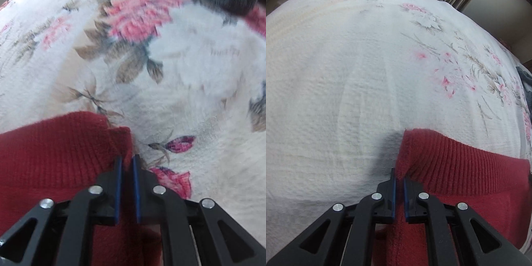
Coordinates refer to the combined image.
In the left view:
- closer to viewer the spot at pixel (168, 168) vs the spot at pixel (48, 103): The spot at pixel (168, 168).
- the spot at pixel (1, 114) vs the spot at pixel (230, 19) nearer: The spot at pixel (230, 19).
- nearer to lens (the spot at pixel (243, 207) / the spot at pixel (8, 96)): The spot at pixel (243, 207).
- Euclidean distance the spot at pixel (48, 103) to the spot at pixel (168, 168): 0.150 m.
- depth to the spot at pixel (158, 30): 0.153 m.
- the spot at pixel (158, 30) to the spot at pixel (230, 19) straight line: 0.105 m.
